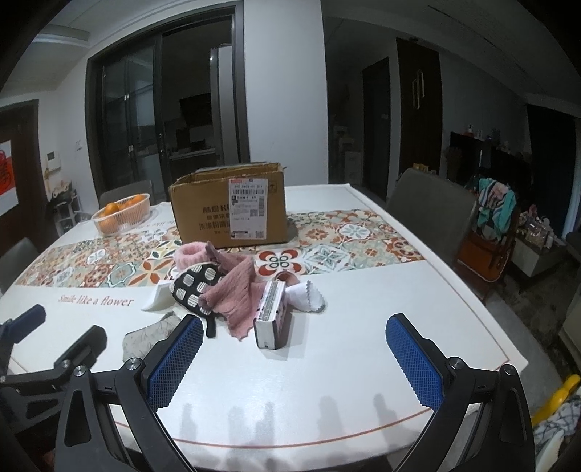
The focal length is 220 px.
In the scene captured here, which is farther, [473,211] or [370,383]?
[473,211]

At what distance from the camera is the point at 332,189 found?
0.823 metres

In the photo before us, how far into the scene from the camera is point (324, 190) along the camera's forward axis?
81.7 cm

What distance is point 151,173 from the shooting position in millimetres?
1586

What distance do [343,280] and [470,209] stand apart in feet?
1.105

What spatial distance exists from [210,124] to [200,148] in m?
0.459

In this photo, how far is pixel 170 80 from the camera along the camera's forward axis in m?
2.497

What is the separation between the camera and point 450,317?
0.261 metres

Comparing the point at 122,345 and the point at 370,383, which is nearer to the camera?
the point at 370,383

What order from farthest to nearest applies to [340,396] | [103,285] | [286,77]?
[286,77], [103,285], [340,396]

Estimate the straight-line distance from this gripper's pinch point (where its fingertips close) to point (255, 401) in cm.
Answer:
13.8

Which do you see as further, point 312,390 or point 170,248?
point 170,248

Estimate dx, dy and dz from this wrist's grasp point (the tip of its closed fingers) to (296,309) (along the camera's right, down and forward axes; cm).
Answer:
(0.2, 4.6, 17.7)

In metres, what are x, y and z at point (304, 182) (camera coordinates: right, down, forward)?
(0.082, -0.517, 1.670)

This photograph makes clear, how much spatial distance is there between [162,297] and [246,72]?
1618mm

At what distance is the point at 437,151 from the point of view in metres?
2.267

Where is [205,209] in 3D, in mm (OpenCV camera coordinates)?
(-173, -80, 410)

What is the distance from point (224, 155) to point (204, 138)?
2138 mm

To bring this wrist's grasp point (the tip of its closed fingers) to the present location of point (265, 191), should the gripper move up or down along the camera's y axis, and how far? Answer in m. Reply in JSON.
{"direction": "up", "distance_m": 0.147}

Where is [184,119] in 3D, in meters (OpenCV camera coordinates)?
(-1.847, -2.194, 2.985)

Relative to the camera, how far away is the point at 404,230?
49.6 cm

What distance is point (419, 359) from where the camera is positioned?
2.77 inches

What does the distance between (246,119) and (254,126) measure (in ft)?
0.285

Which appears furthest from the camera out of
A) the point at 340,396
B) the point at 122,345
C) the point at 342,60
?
the point at 342,60

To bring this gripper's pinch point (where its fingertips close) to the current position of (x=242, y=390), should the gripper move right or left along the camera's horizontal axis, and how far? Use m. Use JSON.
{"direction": "left", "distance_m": 0.055}

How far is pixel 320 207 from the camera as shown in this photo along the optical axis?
0.657m

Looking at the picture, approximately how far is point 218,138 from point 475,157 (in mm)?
3265
